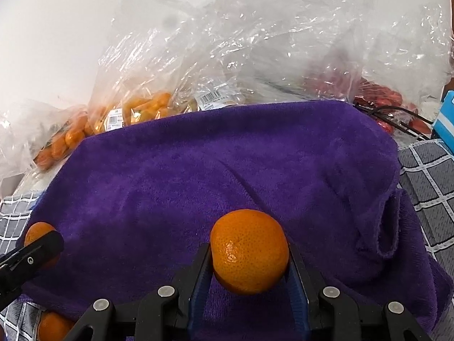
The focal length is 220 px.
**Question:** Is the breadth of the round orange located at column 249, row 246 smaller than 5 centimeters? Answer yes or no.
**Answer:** yes

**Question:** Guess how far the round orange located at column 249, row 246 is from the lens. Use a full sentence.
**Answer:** The depth of the round orange located at column 249, row 246 is 9.6 centimeters.

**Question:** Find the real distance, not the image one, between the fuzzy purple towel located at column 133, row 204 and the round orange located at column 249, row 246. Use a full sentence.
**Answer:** The vector from the fuzzy purple towel located at column 133, row 204 to the round orange located at column 249, row 246 has a length of 13.7 centimeters.

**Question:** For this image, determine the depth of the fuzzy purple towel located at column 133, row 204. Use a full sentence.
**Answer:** In this image, the depth of the fuzzy purple towel located at column 133, row 204 is roughly 18.3 centimeters.

